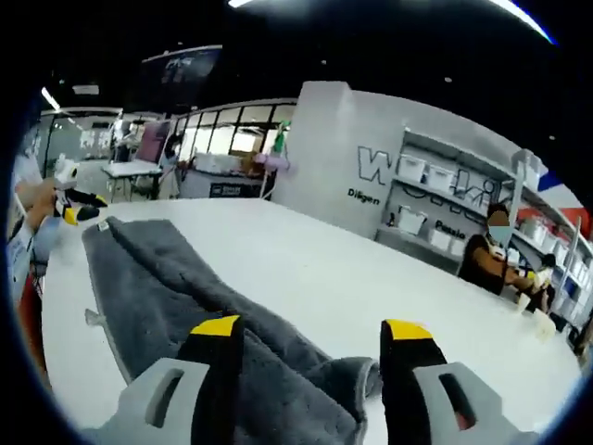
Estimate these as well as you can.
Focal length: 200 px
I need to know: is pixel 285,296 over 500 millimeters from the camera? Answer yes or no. No
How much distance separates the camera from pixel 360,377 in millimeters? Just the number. 141
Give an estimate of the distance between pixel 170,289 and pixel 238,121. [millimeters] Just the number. 5013
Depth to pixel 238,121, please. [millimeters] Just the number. 4106
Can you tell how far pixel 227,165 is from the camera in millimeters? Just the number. 2460
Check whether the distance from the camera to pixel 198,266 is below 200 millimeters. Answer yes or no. No
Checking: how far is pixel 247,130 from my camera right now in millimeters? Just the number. 3989
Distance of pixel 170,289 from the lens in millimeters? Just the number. 251
